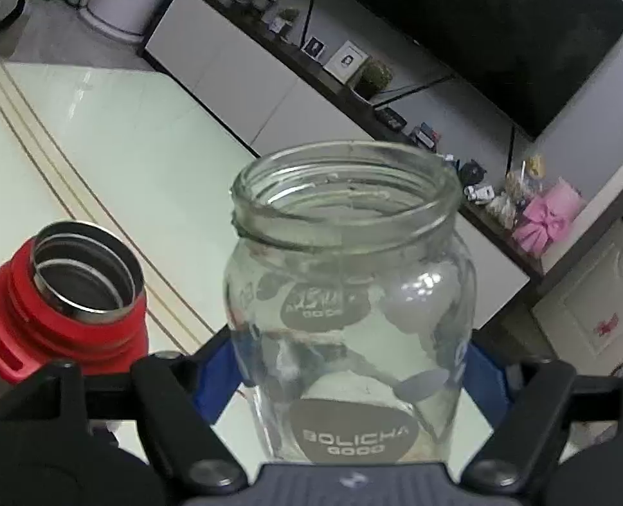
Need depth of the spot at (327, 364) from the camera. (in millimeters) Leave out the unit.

96

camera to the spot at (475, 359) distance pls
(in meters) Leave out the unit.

0.108

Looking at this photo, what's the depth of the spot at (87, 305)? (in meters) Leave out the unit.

0.150

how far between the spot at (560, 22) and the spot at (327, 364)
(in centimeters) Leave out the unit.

181.0

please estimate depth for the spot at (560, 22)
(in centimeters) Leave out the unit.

142.0

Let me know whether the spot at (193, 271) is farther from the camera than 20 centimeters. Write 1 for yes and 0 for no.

1

